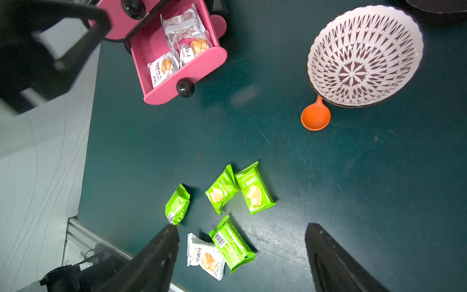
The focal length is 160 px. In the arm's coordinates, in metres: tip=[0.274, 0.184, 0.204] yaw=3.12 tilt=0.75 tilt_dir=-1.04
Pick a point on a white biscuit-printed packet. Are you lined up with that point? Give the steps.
White biscuit-printed packet: at (203, 254)
Spot straight below the gripper: (290, 193)
Offset right in the picture ~ -0.162 m
Offset up in the picture ~ -0.114 m
Picture right, in the arm's axes = (cos(yaw), sin(yaw)) = (cos(3.12), sin(3.12)) = (-1.000, 0.022)
Picture up, in the arm's axes = (-sin(yaw), cos(yaw)) = (-0.022, -1.000)
Move = offset right * picture right + offset up * picture up = -0.162 * (-1.000, 0.022) + (-0.114) * (-0.022, -1.000) = (0.165, 0.110) m
Goal = tip + move = (0.274, 0.184) + (0.165, 0.110) = (0.439, 0.294) m
Length of the move = sqrt(0.165**2 + 0.110**2) = 0.198 m
Lined up (within 0.02 m)? 0.198 >= 0.02, so no
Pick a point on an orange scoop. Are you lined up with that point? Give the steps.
Orange scoop: at (315, 114)
Spot straight below the gripper: (290, 193)
Offset right in the picture ~ 0.044 m
Offset up in the picture ~ 0.118 m
Picture right, in the arm's axes = (cos(yaw), sin(yaw)) = (cos(3.12), sin(3.12)) = (-1.000, 0.022)
Picture up, in the arm's axes = (-sin(yaw), cos(yaw)) = (-0.022, -1.000)
Move = offset right * picture right + offset up * picture up = 0.044 * (-1.000, 0.022) + 0.118 * (-0.022, -1.000) = (-0.047, -0.117) m
Goal = tip + move = (0.274, 0.184) + (-0.047, -0.117) = (0.227, 0.067) m
Length of the move = sqrt((-0.047)**2 + (-0.117)**2) = 0.126 m
Lined up (within 0.02 m)? 0.126 >= 0.02, so no
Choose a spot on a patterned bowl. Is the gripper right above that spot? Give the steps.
Patterned bowl: at (365, 54)
Spot straight below the gripper: (290, 193)
Offset right in the picture ~ 0.113 m
Offset up in the picture ~ 0.185 m
Picture right, in the arm's axes = (cos(yaw), sin(yaw)) = (cos(3.12), sin(3.12)) = (-1.000, 0.022)
Picture up, in the arm's axes = (-sin(yaw), cos(yaw)) = (-0.022, -1.000)
Move = offset right * picture right + offset up * picture up = 0.113 * (-1.000, 0.022) + 0.185 * (-0.022, -1.000) = (-0.117, -0.183) m
Goal = tip + move = (0.274, 0.184) + (-0.117, -0.183) = (0.157, 0.001) m
Length of the move = sqrt((-0.117)**2 + (-0.183)**2) = 0.217 m
Lined up (within 0.02 m)? 0.217 >= 0.02, so no
